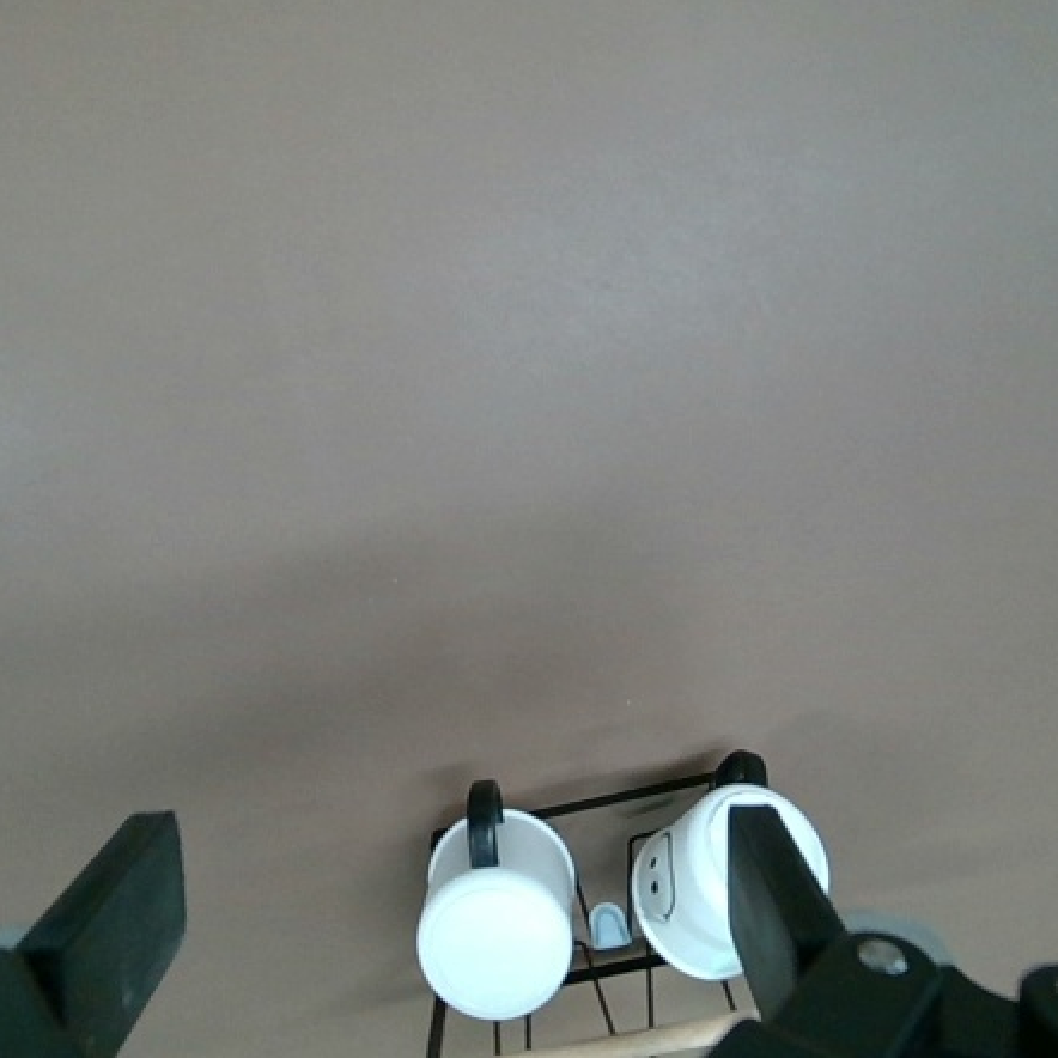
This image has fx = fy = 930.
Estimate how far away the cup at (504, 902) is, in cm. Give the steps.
Physical span: about 7.8 cm
Edge pixels: (429, 890), (571, 914)
Span in the image = sqrt((571 - 429)^2 + (914 - 890)^2) = 144 px
Depth = focal length * physical span / span in the image = 930 * 7.8 / 144 = 50.4 cm
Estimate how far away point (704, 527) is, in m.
0.635
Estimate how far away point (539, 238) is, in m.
0.611
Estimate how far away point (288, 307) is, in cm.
61.7
